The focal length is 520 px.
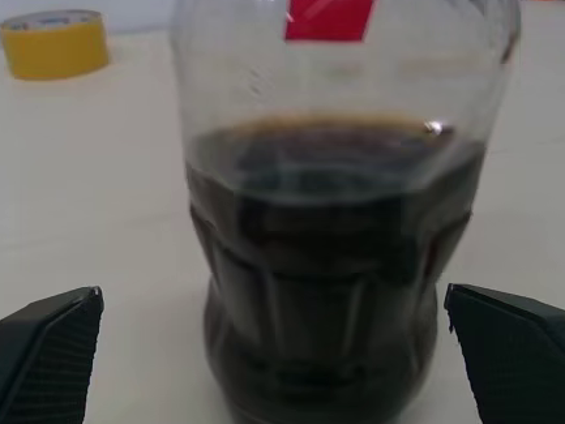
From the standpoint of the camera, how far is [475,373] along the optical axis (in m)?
0.093

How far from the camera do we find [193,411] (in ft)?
0.436

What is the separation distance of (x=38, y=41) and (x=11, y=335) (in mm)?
412

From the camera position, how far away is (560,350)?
73 mm

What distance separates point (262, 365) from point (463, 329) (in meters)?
0.044

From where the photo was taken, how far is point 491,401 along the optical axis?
87 mm

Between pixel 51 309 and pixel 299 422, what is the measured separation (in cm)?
6.6

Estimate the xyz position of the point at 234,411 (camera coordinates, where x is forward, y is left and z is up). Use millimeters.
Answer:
(133, 13, -54)

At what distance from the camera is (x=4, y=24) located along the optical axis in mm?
435

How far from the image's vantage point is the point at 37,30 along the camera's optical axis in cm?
41.5

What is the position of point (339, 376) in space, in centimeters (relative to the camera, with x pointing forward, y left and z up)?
(11.3, -1.3, -3.7)

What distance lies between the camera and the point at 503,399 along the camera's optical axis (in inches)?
3.29

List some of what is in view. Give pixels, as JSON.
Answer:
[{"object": "bottle", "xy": [346, 187]}]

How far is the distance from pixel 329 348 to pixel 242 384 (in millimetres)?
26

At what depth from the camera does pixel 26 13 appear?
19.80 inches
